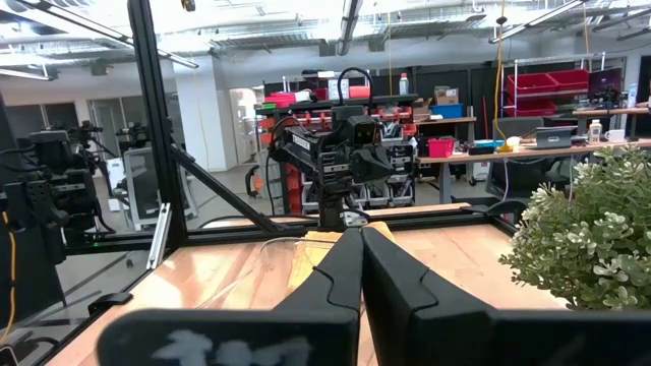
Between the spot at 141,218 and the spot at 613,19, what's closest to the camera?
The spot at 141,218.
Find the depth of the spot at 161,268.
0.644 meters.
camera to the spot at 528,219 distance pls
0.305 meters.
Is it the spot at 527,161 or the spot at 107,313 that's closer to the camera?
The spot at 107,313.
depth from camera for the spot at 32,196
0.594 meters.
Judging from the image, how far is the spot at 32,196 from the spot at 613,19?
5.947 meters.
Give the 3D distance separating the spot at 141,218 and the spot at 527,161.
3.138 meters.
